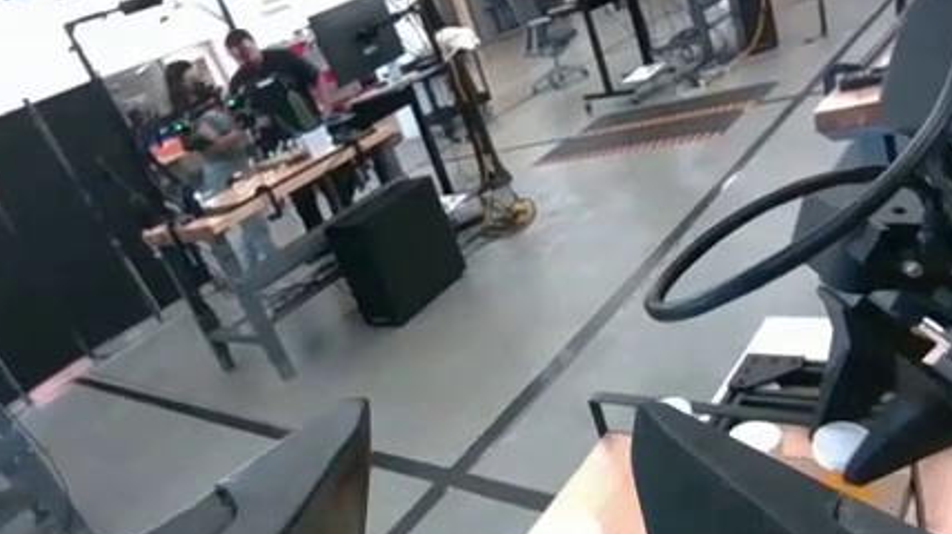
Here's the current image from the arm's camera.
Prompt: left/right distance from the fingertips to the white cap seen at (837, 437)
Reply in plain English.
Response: The off-center distance of the white cap seen at (837, 437) from the gripper centerline is 17.7 cm to the right.

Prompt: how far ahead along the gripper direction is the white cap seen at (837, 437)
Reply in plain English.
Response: The remaining forward travel before the fingers are even with the white cap seen at (837, 437) is 20.9 cm.

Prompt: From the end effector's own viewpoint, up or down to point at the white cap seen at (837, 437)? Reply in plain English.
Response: In the wrist camera frame, the gripper points at the white cap seen at (837, 437) by going down.

